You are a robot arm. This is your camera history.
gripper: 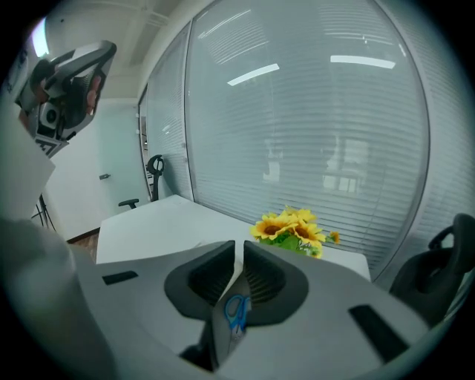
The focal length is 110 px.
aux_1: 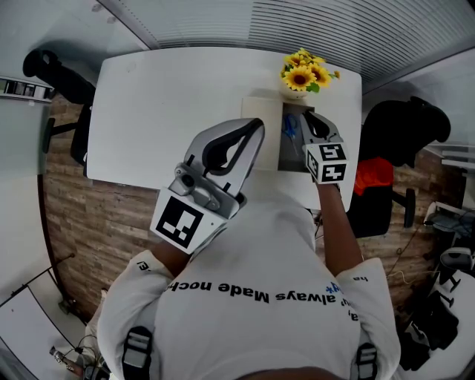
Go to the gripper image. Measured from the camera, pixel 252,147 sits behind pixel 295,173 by 61 mm.
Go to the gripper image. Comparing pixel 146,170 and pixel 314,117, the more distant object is pixel 146,170.
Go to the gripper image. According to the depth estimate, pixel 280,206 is 405 mm from the camera.
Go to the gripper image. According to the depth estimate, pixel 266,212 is 445 mm from the camera.
